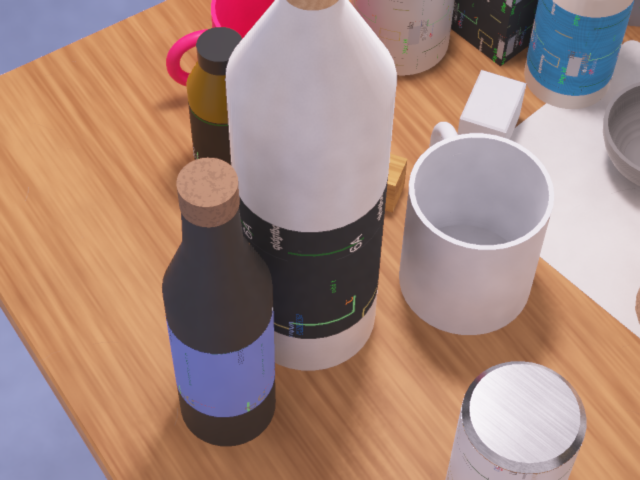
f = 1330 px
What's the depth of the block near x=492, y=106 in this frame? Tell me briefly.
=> It's roughly 0.926 m from the lens.
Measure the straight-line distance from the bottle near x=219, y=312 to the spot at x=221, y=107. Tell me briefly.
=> Approximately 0.203 m.
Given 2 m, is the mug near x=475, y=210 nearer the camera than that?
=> Yep.
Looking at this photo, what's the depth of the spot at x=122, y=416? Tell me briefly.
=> Somewhere near 0.829 m.
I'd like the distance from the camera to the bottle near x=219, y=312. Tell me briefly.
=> The camera is 0.697 m from the bottle near x=219, y=312.
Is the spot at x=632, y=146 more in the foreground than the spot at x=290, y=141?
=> Nope.
